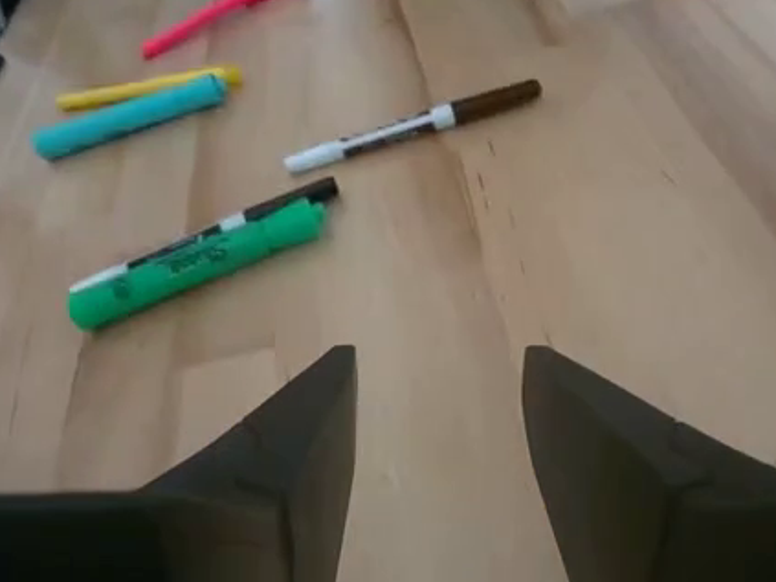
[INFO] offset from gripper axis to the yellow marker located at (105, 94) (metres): 0.196 left, 0.027 up
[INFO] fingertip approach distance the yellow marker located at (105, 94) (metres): 0.306
